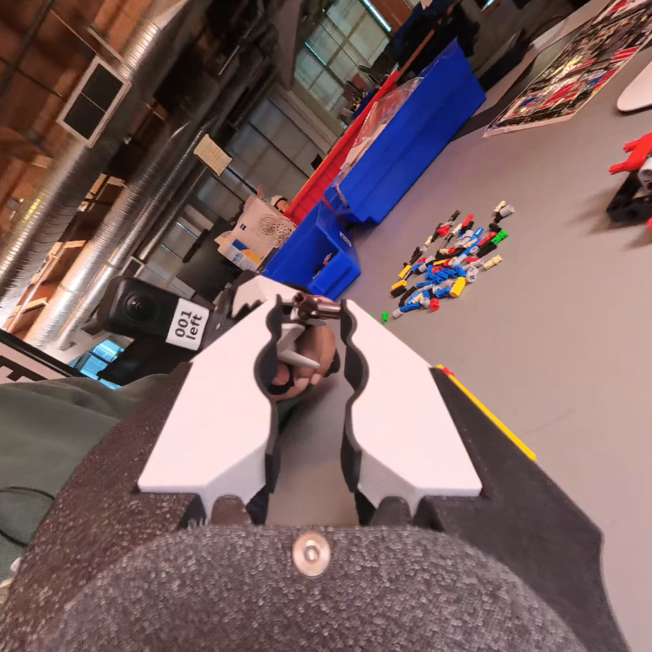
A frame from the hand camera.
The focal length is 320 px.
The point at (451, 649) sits 4.1 centimeters from the camera.
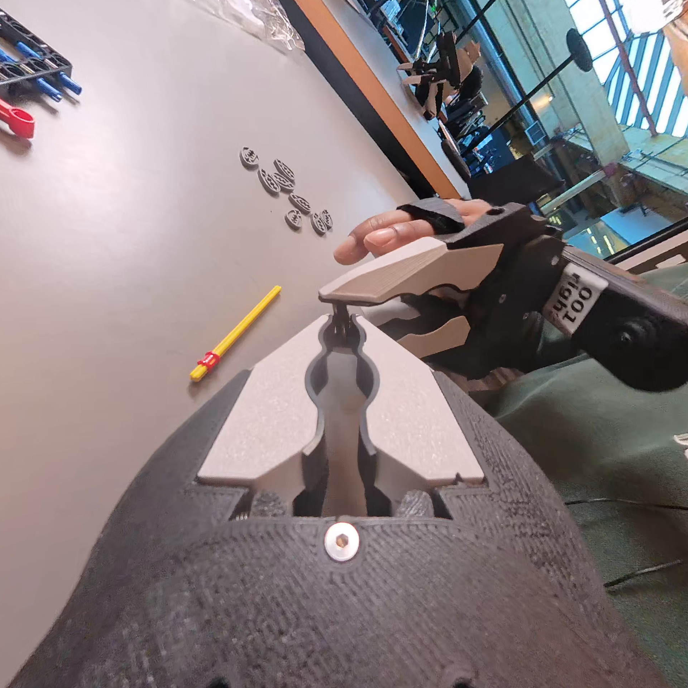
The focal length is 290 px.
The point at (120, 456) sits 10.2 centimeters from the camera.
